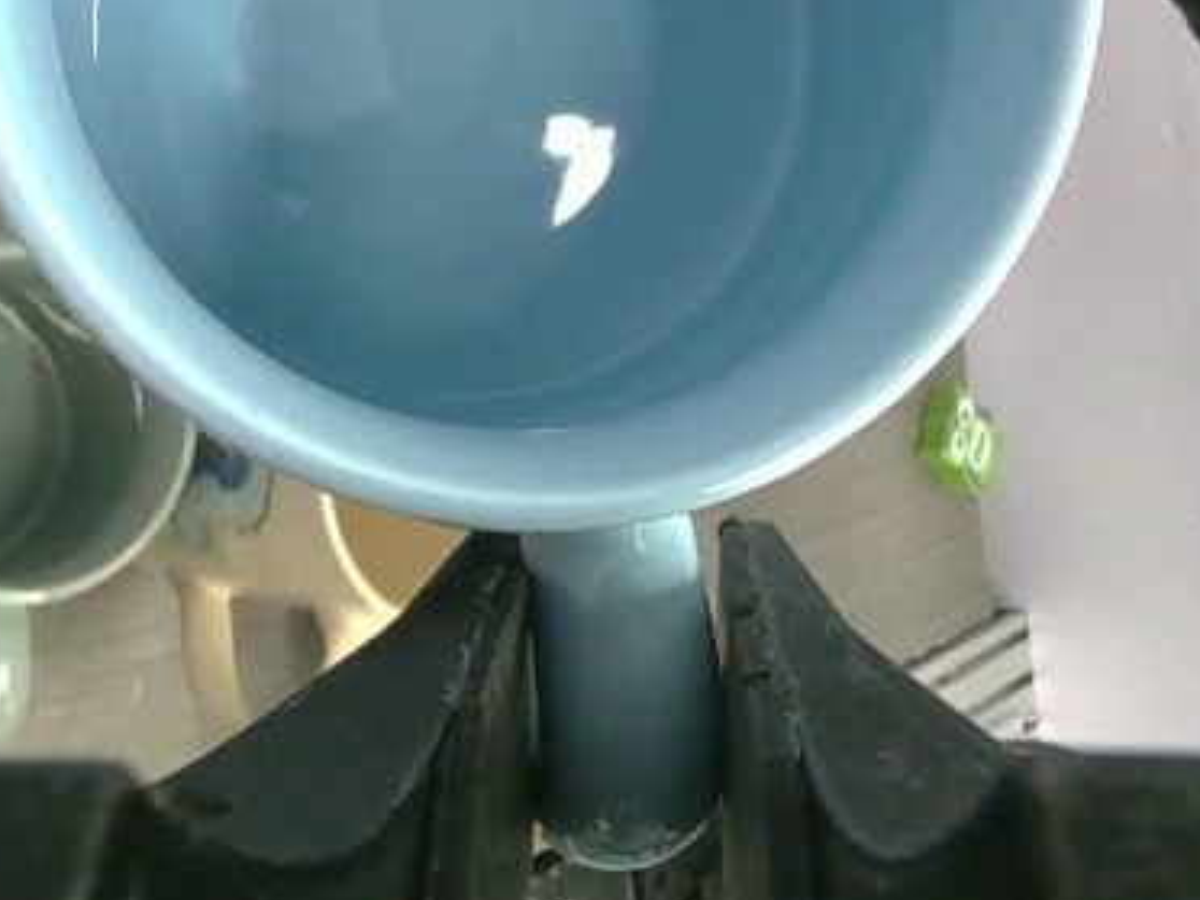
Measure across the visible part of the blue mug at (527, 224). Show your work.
True span: about 7.4 cm
Endpoints: (14, 224), (1030, 224)
Span in pixels = 1030 - 14 = 1016 px
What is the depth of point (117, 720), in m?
0.450
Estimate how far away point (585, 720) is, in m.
0.116
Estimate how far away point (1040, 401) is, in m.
0.897
